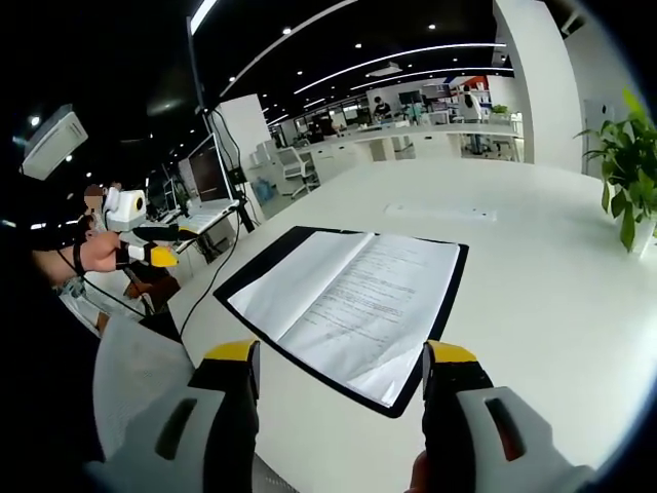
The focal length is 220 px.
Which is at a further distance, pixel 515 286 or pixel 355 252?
pixel 355 252

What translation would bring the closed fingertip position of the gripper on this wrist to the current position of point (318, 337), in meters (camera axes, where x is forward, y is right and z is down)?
(0.153, -0.029, 0.055)

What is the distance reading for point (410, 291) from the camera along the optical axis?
0.30 meters

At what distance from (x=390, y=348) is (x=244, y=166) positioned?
4.55m

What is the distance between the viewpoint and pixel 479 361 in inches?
7.31

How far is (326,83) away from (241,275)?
597.3cm

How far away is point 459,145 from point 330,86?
12.891 ft

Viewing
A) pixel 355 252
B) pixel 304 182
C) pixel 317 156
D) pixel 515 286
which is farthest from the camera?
pixel 304 182

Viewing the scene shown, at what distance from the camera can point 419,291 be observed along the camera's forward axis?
0.980ft

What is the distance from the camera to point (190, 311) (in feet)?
1.39

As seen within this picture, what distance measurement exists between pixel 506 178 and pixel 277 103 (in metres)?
5.80

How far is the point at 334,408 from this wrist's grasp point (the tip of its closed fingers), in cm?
13.4

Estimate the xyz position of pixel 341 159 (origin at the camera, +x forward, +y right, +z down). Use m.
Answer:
(2.661, 0.057, -1.196)

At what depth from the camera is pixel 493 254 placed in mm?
314

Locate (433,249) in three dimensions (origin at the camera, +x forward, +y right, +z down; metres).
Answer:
(0.369, 0.177, -0.004)

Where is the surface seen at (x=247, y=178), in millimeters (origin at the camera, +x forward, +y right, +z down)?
(3998, -1820, -1494)

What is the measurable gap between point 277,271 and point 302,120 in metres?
5.62

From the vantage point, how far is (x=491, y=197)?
476mm

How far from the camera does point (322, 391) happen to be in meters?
0.22

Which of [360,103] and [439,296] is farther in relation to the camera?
[360,103]

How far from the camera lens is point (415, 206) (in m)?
0.54

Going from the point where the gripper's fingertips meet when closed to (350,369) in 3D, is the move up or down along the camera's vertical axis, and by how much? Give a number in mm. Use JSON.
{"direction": "down", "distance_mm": 75}

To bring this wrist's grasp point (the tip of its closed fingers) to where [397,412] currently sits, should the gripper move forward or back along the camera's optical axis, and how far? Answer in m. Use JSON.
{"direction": "forward", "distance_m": 0.048}

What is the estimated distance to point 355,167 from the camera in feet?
3.70

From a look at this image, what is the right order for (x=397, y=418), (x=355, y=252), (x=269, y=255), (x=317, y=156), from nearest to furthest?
(x=397, y=418), (x=355, y=252), (x=269, y=255), (x=317, y=156)

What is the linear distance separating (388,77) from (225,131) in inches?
176.24

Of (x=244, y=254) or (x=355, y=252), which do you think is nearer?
(x=355, y=252)
